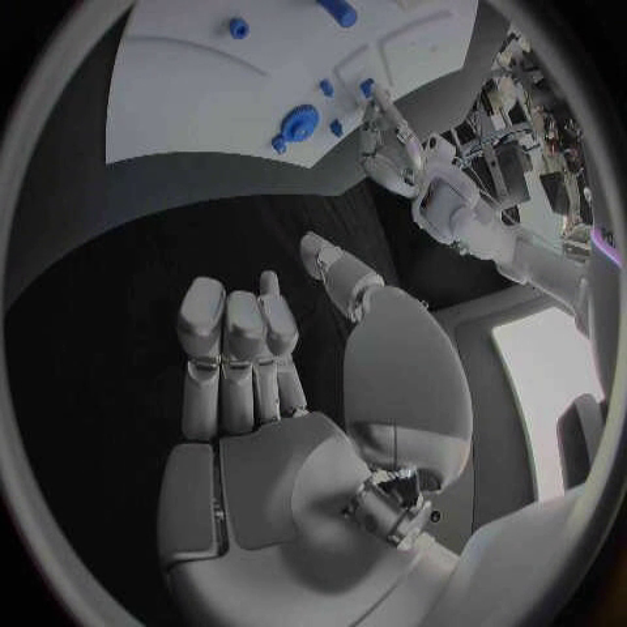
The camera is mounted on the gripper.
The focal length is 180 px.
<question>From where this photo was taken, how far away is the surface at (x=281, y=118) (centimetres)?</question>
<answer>19.0 cm</answer>
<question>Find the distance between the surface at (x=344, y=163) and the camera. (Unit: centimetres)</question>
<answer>46.5 cm</answer>
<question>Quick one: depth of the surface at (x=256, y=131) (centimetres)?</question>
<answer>19.1 cm</answer>
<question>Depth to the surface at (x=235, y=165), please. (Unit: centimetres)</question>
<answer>24.1 cm</answer>
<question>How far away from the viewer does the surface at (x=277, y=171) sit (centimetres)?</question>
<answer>33.8 cm</answer>
